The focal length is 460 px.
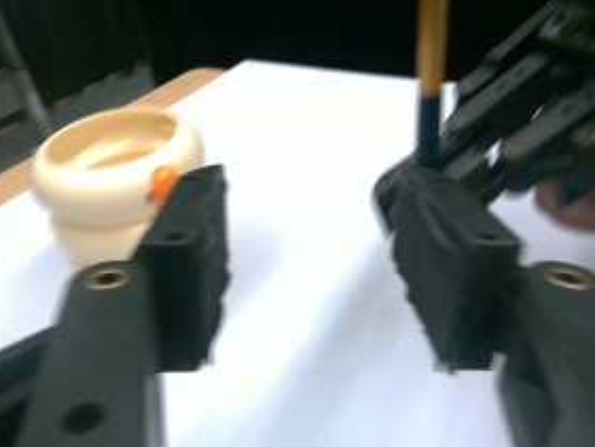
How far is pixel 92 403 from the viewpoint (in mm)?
53

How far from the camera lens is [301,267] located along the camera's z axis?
0.32 metres

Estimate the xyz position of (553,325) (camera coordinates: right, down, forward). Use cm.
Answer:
(3.7, 1.5, 6.7)

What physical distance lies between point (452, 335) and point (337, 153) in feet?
1.20

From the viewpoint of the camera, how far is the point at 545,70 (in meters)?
0.19

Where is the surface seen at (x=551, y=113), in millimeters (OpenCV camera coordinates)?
(92, -40, 169)

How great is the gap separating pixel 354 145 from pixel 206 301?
386mm

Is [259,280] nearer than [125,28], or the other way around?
[259,280]

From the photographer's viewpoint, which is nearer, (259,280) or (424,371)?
(424,371)

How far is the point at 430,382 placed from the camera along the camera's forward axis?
243mm

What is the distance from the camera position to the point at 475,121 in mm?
188

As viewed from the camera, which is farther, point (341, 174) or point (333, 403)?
point (341, 174)

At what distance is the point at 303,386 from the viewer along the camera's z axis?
245 mm

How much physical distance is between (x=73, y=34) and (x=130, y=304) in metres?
2.13

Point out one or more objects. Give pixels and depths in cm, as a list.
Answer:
- cup (109, 181): 23.7 cm

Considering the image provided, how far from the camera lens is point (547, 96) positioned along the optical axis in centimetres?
19.6

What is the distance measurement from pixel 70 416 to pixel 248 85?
58.4cm

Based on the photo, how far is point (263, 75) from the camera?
0.62 meters
